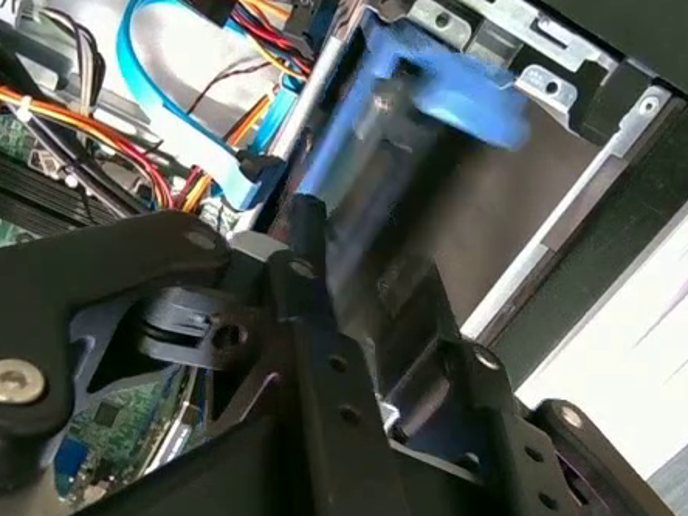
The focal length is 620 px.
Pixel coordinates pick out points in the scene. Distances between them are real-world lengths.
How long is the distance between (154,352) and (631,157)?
13.6 centimetres

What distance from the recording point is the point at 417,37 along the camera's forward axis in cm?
16.2

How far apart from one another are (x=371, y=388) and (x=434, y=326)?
4.6 centimetres

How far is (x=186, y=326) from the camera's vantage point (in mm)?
109

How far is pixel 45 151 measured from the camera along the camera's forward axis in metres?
0.314

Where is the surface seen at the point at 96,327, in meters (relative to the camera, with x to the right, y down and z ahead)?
(-0.036, 0.010, 0.087)

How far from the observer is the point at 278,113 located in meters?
0.243

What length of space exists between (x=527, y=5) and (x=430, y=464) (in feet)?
0.376

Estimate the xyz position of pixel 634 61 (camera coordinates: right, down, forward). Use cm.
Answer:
(7.1, -4.8, 15.6)

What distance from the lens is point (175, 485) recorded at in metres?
0.067

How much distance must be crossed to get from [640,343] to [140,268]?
38.9 centimetres

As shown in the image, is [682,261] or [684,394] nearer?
[682,261]

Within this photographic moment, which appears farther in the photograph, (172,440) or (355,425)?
(172,440)

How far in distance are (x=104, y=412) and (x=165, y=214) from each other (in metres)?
0.344

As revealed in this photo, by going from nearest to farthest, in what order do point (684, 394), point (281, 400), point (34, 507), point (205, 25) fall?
1. point (34, 507)
2. point (281, 400)
3. point (205, 25)
4. point (684, 394)

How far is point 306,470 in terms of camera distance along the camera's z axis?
0.072 m

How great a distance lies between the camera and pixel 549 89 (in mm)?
173

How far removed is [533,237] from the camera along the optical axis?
0.185 metres

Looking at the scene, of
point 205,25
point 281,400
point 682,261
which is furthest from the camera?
point 682,261

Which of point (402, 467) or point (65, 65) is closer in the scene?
point (402, 467)

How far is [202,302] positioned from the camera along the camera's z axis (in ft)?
0.357

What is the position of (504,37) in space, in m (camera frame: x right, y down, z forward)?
(0.043, -0.059, 0.169)

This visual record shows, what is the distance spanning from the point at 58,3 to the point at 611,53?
0.266 m
